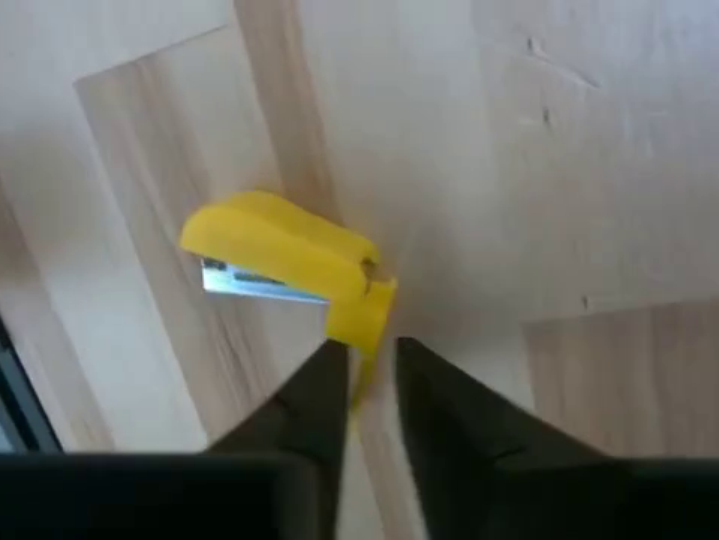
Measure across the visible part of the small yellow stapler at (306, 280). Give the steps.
True size: about 4.4 cm
Edges: (211, 204), (379, 338)
Apparent size = sqrt((379 - 211)^2 + (338 - 204)^2) = 215 px
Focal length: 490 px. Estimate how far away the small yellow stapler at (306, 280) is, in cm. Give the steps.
Distance = focal length * true size / apparent size = 490 * 4.4 / 215 = 10.0 cm
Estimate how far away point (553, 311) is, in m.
0.10
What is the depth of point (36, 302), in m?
0.14
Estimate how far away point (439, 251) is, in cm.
10.4
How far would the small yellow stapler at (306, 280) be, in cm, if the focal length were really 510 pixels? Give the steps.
Distance = focal length * true size / apparent size = 510 * 4.4 / 215 = 10.4 cm
